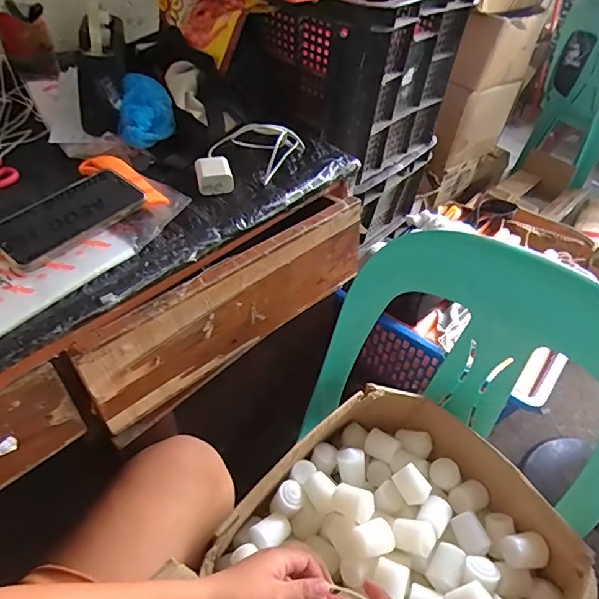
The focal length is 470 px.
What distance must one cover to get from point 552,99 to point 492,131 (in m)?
0.415

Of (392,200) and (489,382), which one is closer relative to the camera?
(489,382)

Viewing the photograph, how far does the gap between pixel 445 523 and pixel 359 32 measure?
67.3 cm

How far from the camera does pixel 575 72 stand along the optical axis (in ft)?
5.564

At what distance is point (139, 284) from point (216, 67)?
40.7 cm

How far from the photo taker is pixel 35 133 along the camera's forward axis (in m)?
0.618

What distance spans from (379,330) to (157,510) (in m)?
0.518

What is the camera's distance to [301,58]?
2.419 feet

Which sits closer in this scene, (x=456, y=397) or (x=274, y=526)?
(x=274, y=526)

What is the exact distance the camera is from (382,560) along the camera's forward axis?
1.791 feet

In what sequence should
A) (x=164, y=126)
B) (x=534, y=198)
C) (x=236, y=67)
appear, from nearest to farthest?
(x=164, y=126)
(x=236, y=67)
(x=534, y=198)

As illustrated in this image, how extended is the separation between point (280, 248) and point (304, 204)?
0.099m

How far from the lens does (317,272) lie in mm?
655

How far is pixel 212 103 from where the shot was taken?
2.241 feet

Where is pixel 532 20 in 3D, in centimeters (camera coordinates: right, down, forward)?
(67.2, -80.4, 134.5)

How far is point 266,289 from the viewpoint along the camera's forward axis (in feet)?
1.951

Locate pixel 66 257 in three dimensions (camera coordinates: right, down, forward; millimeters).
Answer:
(-240, -44, 480)

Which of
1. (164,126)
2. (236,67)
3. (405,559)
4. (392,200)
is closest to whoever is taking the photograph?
(405,559)

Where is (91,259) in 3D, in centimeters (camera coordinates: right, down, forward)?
(-21.4, -4.1, 47.9)

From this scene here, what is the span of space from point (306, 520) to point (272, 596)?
18.5 cm

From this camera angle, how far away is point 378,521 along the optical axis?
57.1 centimetres

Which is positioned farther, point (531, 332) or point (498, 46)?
point (498, 46)

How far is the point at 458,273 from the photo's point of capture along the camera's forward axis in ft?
1.922
